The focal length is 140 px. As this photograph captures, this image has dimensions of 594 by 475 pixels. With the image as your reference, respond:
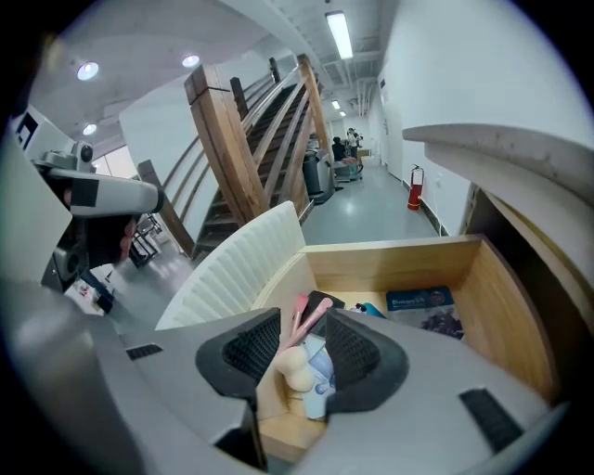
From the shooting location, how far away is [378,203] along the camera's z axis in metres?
1.69

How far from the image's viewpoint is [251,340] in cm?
6.7

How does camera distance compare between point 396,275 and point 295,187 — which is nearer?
point 396,275

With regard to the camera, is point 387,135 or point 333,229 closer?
point 333,229

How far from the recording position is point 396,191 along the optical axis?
1880mm

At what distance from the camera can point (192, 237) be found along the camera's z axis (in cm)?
164.1

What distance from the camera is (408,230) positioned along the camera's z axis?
112.9 cm

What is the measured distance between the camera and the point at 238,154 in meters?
0.58

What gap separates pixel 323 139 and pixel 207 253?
2567mm

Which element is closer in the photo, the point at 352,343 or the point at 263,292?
the point at 352,343

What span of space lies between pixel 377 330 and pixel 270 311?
76 millimetres

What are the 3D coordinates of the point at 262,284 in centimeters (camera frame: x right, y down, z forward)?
(-4.6, 5.4, 16.5)

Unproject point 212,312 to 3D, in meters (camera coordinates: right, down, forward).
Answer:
(-0.080, 0.065, 0.107)

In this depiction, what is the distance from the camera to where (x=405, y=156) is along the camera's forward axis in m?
1.69

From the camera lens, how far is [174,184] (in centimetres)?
137.6

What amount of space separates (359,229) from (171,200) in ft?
7.40

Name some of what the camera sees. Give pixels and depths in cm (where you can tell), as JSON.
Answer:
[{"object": "blue booklet", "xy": [423, 306], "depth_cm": 16.4}, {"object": "beige makeup sponge", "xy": [300, 369]}]

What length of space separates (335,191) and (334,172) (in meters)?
0.56
